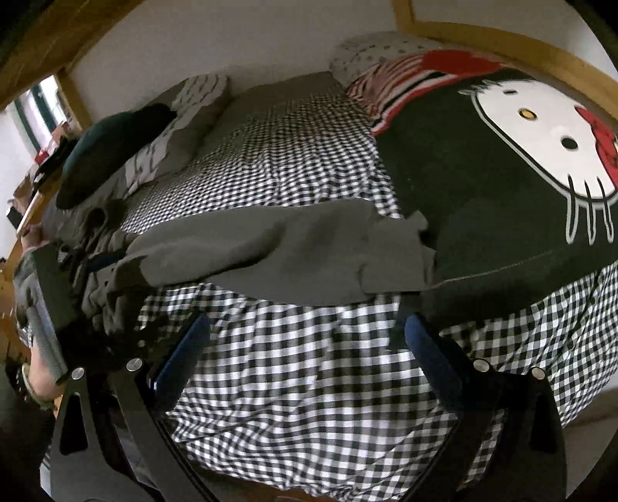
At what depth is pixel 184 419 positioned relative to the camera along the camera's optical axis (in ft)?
0.590

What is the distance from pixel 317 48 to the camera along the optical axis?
83.4cm

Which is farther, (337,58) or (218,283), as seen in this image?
(337,58)

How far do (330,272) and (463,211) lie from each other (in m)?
0.129

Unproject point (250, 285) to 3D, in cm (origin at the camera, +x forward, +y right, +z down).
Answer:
(22.6, -5.5, 3.3)

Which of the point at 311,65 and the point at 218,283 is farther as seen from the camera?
the point at 311,65

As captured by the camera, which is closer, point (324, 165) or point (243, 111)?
point (324, 165)

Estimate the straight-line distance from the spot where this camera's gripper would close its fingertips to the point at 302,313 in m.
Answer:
0.085

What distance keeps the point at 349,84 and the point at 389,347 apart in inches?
27.99

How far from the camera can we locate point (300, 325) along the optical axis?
0.672 feet

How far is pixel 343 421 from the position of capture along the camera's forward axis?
0.488 feet

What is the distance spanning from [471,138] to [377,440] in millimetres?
296

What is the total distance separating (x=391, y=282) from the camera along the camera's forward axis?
171mm

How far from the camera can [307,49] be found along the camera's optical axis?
83.7cm

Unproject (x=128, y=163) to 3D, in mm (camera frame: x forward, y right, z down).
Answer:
(527, -529, -263)

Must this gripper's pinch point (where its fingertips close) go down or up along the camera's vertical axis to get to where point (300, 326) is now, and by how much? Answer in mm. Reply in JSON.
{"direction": "down", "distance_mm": 29}

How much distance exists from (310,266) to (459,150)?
0.198 meters

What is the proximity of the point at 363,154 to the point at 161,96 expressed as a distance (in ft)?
3.783

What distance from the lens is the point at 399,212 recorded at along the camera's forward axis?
0.809 feet

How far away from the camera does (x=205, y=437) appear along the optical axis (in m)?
0.173

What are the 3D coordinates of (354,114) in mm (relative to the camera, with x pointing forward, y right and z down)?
(453, 102, -298)

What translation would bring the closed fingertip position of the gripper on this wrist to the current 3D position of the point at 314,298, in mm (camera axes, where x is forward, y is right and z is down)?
(75, 5, 4)

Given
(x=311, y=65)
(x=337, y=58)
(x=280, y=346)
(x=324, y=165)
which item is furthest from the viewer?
(x=311, y=65)

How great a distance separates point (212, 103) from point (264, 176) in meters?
0.651

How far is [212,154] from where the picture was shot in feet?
1.760

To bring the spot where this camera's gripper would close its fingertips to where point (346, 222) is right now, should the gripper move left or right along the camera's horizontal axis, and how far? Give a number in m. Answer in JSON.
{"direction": "right", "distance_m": 0.033}

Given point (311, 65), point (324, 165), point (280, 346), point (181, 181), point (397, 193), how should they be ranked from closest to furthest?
1. point (280, 346)
2. point (397, 193)
3. point (324, 165)
4. point (181, 181)
5. point (311, 65)
